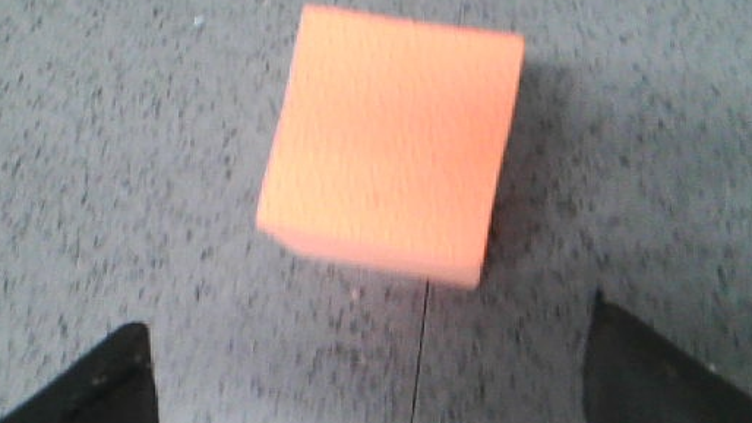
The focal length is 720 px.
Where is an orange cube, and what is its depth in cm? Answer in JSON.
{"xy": [392, 136], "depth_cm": 18.6}
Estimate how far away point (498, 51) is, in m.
0.189
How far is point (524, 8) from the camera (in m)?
0.256
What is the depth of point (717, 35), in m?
0.247
